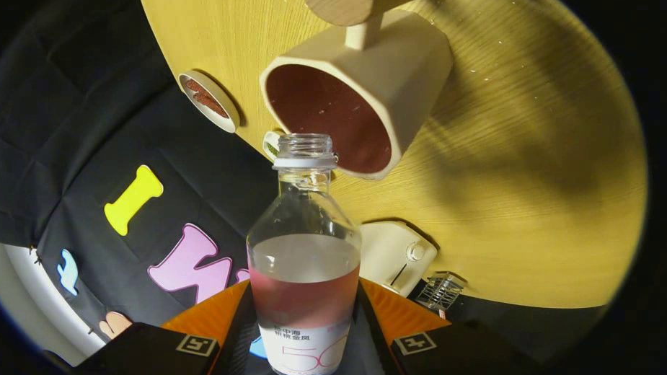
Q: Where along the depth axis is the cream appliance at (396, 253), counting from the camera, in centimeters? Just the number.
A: 35.3
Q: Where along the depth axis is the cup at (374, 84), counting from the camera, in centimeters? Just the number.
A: 8.7
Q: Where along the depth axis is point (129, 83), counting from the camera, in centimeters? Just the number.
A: 56.4
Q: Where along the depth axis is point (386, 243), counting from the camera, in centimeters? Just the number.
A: 36.7
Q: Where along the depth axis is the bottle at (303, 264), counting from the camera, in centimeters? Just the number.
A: 9.8
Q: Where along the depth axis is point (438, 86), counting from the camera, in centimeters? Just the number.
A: 12.6
